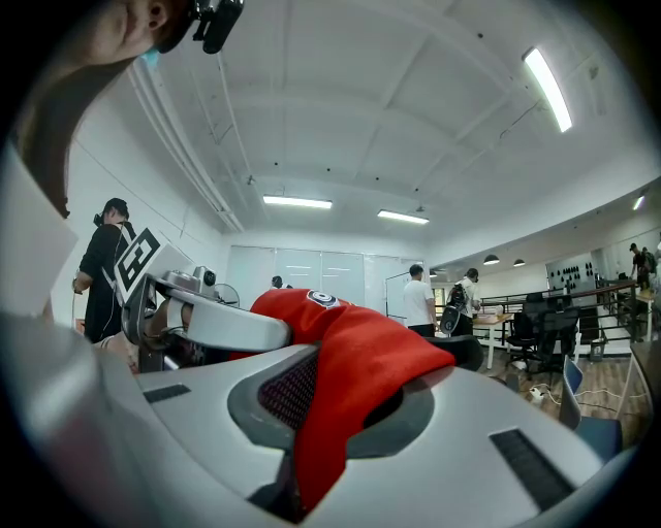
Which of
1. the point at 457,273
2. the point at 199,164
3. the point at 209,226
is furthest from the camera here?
the point at 457,273

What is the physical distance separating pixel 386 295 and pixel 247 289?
348.8 centimetres

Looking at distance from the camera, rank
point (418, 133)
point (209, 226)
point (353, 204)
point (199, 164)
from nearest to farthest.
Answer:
1. point (199, 164)
2. point (418, 133)
3. point (209, 226)
4. point (353, 204)

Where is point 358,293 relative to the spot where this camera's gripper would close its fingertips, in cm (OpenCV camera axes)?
(69.4, 73.7, 385.4)

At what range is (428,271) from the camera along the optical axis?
4.538m

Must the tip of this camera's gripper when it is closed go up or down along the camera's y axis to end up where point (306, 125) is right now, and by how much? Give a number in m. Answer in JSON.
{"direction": "up", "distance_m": 2.337}

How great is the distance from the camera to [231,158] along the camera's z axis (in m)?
2.453

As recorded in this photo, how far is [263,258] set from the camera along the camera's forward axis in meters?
3.601

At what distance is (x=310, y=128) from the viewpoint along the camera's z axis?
2127 mm

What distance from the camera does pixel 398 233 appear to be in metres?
4.554

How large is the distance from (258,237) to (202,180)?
193.0cm

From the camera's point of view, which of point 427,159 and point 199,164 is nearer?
point 199,164

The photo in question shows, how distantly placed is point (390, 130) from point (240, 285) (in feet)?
14.458

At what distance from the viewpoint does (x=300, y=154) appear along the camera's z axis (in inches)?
103.51

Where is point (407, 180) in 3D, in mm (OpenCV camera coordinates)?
(1747, -1915, 3180)

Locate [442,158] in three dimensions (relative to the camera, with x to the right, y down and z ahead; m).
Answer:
(2.241, -2.137, 2.422)

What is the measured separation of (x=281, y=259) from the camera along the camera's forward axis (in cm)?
368.7

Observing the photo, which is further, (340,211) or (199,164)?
(340,211)

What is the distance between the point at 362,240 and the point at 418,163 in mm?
2361

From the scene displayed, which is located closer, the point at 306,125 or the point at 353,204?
the point at 306,125

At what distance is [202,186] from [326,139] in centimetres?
223.3

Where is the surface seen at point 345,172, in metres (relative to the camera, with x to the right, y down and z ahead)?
(0.283, -1.957, 3.086)

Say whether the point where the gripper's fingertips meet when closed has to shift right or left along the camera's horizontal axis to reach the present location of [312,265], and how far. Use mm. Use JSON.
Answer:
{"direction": "left", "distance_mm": 487}

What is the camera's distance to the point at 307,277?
373.7 cm

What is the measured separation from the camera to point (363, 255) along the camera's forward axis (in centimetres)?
416.5

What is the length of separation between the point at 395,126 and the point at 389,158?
0.692 metres

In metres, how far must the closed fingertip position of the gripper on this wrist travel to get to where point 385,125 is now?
3.149
